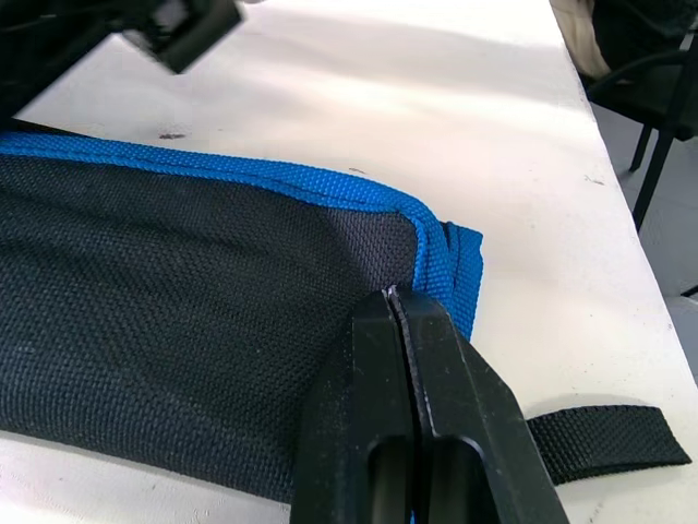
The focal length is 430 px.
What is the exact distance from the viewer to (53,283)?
0.299ft

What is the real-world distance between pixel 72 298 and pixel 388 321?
0.066 metres

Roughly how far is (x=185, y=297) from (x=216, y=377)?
2.0 centimetres

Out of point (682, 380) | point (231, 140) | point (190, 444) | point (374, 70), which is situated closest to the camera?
point (190, 444)

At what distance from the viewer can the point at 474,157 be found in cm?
15.9

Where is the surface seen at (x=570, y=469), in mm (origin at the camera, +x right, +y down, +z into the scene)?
(47, 44, 89)

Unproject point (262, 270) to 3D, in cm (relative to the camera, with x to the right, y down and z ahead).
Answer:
(-2.0, 0.2, 10.1)

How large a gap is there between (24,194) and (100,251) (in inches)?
1.21

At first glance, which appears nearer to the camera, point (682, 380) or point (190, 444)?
point (190, 444)

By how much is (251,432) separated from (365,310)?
1.23 inches

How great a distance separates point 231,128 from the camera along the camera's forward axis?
144mm

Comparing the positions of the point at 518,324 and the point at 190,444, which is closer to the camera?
the point at 190,444

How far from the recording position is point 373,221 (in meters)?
0.104

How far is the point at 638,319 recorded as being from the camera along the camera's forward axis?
0.389 ft

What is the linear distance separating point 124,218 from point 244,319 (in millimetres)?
43

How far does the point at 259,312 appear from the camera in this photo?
94 millimetres

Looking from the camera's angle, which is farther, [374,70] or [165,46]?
[374,70]

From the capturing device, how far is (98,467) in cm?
8.1

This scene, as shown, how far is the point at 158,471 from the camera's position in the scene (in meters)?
0.080

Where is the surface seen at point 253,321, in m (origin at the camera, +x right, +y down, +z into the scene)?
(-0.020, 0.013, 0.092)

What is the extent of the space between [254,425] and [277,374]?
0.40 inches

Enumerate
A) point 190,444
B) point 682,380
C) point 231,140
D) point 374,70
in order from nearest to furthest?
point 190,444 < point 682,380 < point 231,140 < point 374,70

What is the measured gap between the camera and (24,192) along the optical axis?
10.8cm
